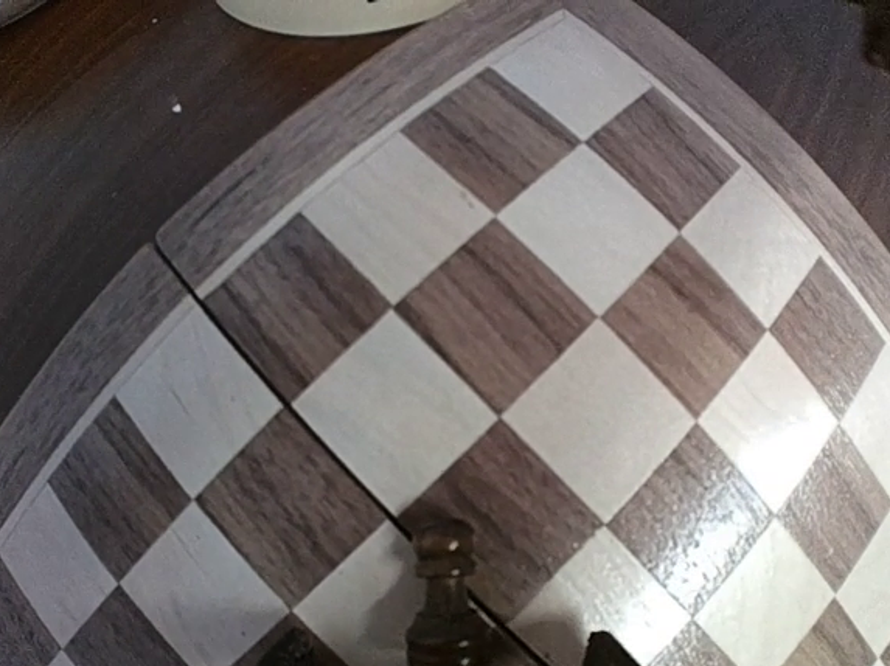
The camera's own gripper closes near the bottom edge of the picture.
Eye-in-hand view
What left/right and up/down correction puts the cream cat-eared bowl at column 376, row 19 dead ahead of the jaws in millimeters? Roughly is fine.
left by 23, up by 136
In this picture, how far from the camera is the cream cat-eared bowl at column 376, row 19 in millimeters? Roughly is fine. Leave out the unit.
135
